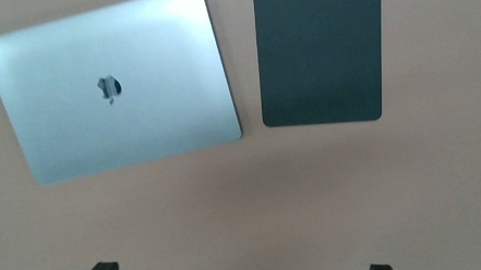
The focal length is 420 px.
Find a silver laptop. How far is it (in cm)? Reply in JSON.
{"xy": [119, 85], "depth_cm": 55.8}
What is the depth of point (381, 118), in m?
0.580
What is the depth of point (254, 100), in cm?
57.5
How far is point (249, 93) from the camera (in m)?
0.573
